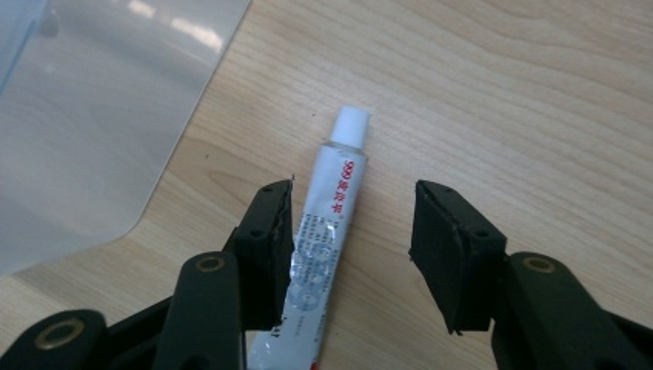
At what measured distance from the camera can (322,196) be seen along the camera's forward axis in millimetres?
141

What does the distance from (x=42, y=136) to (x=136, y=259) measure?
7.6 cm

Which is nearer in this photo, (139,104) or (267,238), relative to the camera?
(267,238)

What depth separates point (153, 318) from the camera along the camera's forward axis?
6.4cm

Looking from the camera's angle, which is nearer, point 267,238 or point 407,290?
point 267,238

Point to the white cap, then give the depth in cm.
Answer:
(351,125), 14.4 cm

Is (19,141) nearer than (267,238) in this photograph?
No

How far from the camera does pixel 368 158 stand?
0.156 meters

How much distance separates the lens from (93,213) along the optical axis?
0.533 ft

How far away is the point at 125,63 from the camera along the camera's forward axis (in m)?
0.160

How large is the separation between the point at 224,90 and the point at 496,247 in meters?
0.135

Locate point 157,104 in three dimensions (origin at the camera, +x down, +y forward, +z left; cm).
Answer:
(-3.9, 16.0, 8.0)

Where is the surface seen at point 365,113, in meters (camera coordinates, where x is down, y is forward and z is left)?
(-0.031, 0.145, -0.017)

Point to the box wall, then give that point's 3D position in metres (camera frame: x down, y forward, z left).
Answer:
[100, 131], at (-0.026, 0.161, 0.109)

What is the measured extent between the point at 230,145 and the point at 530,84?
141 mm

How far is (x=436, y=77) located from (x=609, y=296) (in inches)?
4.99

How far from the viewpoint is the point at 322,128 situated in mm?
157

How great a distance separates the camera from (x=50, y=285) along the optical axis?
165 mm

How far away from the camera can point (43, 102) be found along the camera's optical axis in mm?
163

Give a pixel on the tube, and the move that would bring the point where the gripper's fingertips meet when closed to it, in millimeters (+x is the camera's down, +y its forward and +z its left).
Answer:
(319, 255), offset (23, 30, 12)
